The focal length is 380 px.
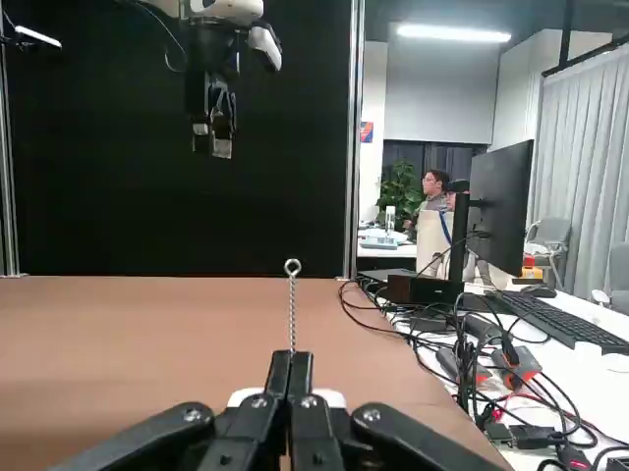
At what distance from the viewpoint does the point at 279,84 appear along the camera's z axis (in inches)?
49.61

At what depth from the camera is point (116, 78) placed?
122.9 centimetres

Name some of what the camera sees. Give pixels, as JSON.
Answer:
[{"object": "test tube brush", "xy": [292, 313]}]

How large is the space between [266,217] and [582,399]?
0.994m

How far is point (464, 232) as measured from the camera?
1.149 meters

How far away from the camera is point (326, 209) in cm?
133.9

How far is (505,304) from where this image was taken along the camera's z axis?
1.078 m

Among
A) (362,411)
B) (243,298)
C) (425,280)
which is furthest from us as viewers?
(243,298)

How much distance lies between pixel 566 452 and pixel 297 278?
987 millimetres

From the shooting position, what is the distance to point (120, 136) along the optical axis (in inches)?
49.41

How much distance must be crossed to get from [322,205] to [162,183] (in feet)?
1.806

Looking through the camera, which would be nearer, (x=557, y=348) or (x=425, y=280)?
(x=557, y=348)

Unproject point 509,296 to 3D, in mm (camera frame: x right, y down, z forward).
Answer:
(582, 180, 1137)

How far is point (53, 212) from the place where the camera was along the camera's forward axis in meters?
1.269

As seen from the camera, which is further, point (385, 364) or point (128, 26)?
point (128, 26)

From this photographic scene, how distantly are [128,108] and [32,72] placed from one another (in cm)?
30.6

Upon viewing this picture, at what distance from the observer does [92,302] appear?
1009mm

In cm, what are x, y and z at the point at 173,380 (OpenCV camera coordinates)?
(-23.3, 23.5, 61.9)
